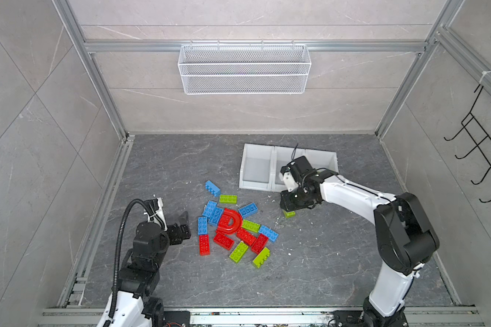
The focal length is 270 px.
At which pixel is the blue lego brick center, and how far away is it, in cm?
(249, 210), 96.5 cm
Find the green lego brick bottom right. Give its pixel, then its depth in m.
(261, 257), 0.848 m
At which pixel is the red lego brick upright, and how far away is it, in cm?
(205, 242), 88.9 cm
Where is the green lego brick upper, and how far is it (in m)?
(230, 199), 1.004 m
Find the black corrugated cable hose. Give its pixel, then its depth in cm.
(111, 303), 53.0 cm
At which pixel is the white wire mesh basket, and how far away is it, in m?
(218, 62), 0.935 m
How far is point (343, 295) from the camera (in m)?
0.808
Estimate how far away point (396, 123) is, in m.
1.186
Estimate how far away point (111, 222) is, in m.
0.962
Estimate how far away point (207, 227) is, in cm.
93.2
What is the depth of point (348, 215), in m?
0.982
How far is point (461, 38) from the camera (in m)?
0.827
